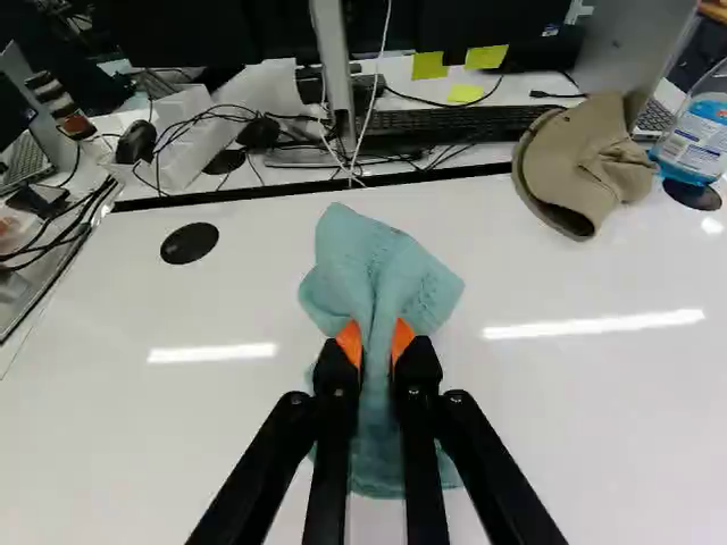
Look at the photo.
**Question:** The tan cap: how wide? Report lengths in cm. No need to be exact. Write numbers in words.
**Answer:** Twenty-two centimetres

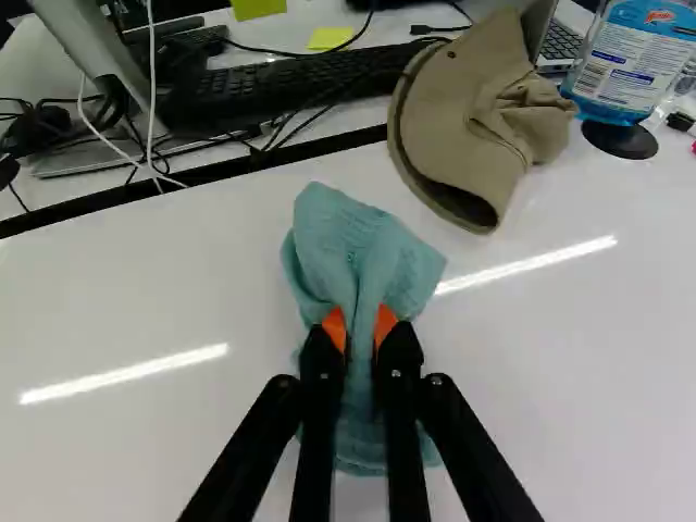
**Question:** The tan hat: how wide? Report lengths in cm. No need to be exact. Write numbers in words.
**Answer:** Twenty-one centimetres

